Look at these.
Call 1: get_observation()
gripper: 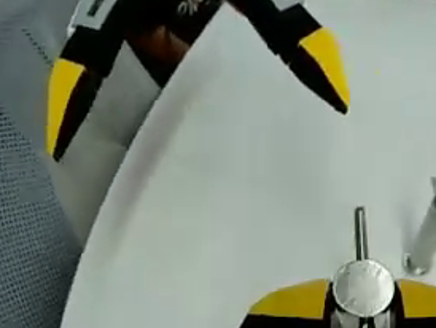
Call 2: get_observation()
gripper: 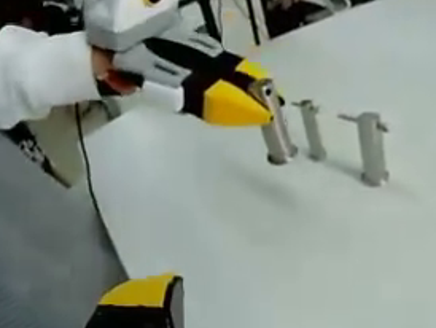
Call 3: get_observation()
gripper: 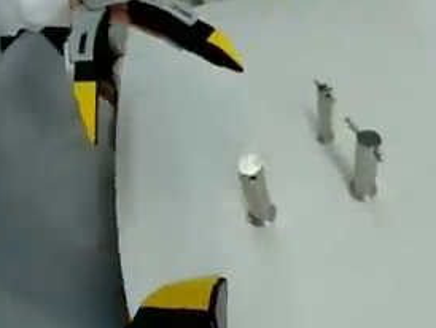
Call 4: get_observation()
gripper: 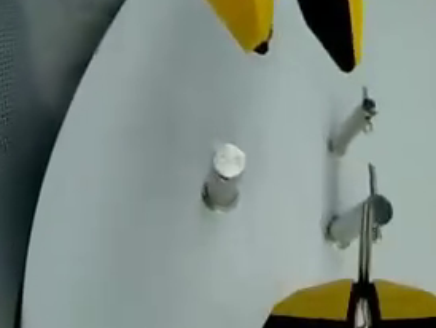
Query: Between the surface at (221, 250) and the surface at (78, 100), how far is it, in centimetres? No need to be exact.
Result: Approx. 16 centimeters
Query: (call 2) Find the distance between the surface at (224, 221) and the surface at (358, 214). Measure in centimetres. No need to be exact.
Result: Approx. 12 centimeters
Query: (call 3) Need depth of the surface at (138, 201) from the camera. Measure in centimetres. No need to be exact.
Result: Approx. 33 centimeters
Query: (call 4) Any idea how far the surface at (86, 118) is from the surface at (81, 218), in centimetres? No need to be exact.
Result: Approx. 8 centimeters
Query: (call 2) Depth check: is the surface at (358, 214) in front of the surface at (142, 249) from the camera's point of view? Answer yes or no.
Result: Yes
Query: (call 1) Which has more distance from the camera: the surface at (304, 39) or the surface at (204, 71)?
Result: The surface at (204, 71)
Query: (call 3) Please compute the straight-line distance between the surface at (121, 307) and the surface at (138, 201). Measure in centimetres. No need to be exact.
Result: Approx. 10 centimeters
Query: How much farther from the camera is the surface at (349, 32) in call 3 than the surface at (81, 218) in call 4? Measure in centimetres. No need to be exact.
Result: 23 centimeters
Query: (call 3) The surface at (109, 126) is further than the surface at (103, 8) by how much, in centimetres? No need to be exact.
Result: Approx. 14 centimeters
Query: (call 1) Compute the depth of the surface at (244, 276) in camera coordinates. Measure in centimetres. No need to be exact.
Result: Approx. 19 centimeters
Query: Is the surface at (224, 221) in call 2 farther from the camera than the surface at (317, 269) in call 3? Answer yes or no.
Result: Yes
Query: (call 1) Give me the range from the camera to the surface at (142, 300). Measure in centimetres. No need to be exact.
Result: Approx. 20 centimeters
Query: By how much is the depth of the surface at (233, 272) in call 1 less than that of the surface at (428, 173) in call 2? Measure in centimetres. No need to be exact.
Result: 6 centimeters
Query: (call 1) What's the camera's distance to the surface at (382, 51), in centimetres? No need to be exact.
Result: Approx. 32 centimeters
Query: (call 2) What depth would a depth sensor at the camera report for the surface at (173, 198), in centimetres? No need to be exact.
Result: Approx. 37 centimeters
